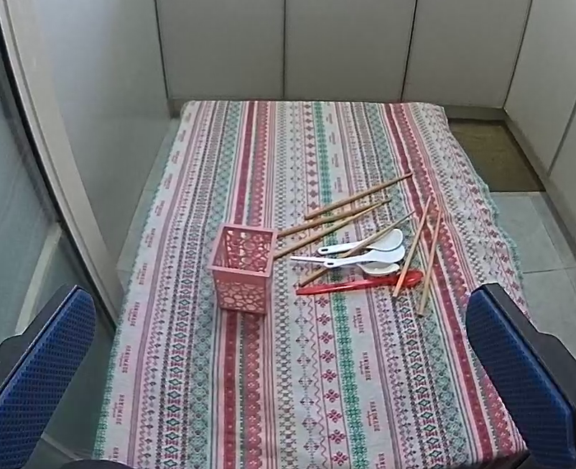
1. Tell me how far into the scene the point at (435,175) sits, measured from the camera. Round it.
It's about 82 centimeters away.
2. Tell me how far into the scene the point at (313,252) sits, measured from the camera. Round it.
It's about 69 centimeters away.
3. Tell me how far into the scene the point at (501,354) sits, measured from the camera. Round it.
It's about 10 centimeters away.
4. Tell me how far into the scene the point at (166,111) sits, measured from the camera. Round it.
It's about 142 centimeters away.
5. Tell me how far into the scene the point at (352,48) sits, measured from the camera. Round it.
It's about 130 centimeters away.
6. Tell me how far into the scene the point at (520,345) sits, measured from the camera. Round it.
It's about 9 centimeters away.
